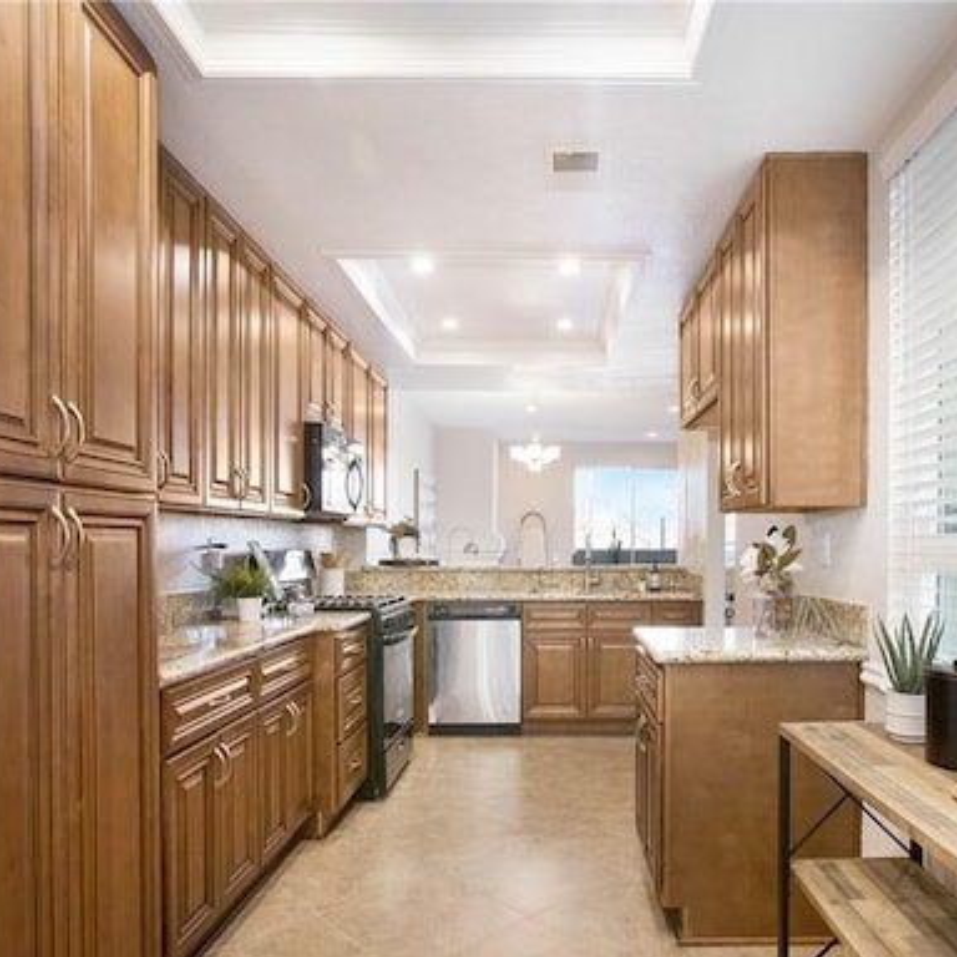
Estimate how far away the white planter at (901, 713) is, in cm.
168.3
